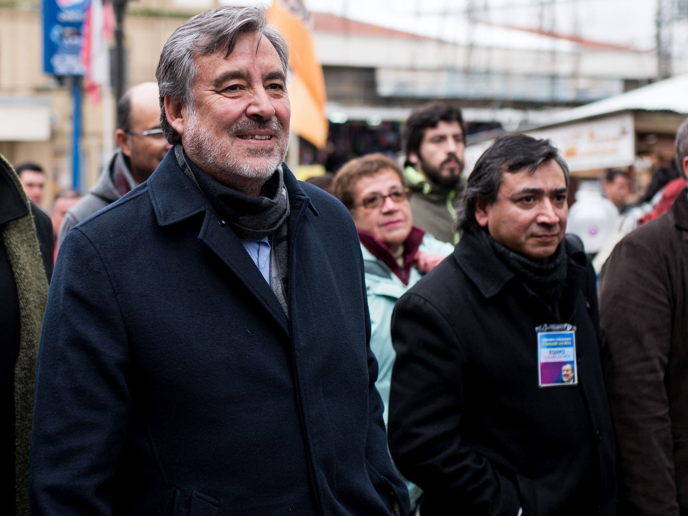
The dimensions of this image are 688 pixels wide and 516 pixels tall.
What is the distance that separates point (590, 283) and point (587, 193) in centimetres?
728

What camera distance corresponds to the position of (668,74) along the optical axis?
1521cm

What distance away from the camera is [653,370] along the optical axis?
11.6 ft

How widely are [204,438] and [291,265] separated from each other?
51 cm

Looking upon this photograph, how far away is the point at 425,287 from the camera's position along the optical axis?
330 centimetres

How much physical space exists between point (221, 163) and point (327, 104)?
1085 inches

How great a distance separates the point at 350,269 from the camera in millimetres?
2589

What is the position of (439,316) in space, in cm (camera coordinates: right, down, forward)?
(33, 20, 318)

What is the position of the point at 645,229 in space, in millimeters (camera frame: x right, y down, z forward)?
(1221, -119, 3772)

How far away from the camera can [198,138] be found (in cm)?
236

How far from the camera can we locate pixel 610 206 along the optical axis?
30.1 ft

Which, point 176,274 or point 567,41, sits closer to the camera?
point 176,274

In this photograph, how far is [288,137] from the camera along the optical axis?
2.49 m

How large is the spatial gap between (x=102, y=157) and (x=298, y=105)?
21213 millimetres

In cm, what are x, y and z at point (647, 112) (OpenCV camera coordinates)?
(313, -151, 954)

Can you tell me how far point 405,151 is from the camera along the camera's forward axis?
5.59m

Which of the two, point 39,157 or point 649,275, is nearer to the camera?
point 649,275

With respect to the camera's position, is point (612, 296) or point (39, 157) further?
point (39, 157)

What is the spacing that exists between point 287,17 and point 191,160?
5.15 metres

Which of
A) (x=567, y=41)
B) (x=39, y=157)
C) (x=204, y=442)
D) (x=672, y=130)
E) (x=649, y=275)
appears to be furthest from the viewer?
(x=39, y=157)

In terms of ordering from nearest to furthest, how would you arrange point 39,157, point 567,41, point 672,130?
point 672,130
point 567,41
point 39,157

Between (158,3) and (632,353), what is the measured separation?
106 ft

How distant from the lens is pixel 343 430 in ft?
7.65
